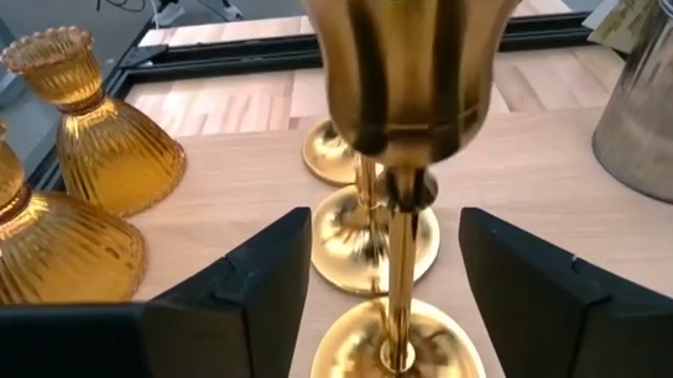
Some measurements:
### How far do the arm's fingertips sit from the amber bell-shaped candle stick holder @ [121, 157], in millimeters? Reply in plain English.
The distance from the fingertips to the amber bell-shaped candle stick holder @ [121, 157] is 176 mm.

